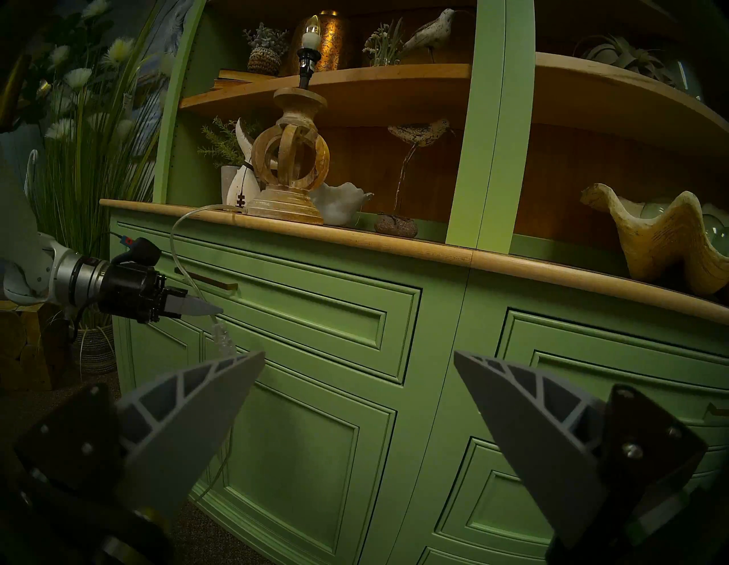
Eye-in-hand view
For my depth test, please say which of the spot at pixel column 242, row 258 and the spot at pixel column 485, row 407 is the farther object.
the spot at pixel column 242, row 258
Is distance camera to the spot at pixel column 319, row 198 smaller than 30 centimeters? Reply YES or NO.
NO
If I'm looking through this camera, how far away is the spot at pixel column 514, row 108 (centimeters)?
39.2 centimeters
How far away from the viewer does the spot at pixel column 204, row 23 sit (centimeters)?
68.8 centimeters
